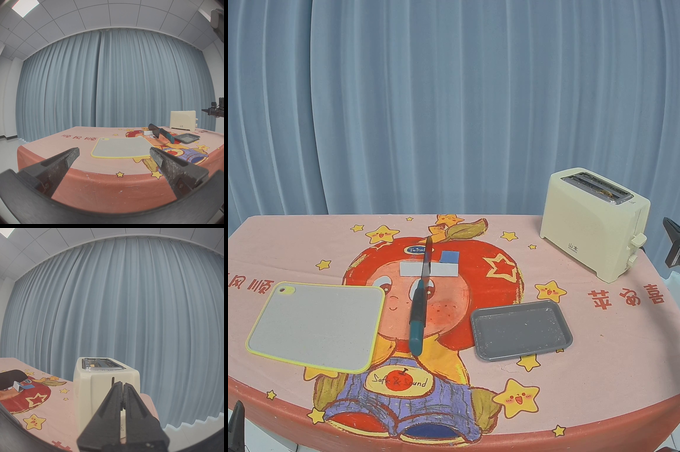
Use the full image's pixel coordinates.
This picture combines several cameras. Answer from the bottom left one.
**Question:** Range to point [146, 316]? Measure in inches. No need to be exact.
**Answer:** around 31 inches

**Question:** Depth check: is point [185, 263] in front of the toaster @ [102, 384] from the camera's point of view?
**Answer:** no

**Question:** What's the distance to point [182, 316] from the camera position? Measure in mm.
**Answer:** around 747 millimeters

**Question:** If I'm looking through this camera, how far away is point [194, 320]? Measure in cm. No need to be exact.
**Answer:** around 71 centimeters

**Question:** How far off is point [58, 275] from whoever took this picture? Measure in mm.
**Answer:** around 1181 millimeters

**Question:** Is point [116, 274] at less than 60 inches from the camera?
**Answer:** yes

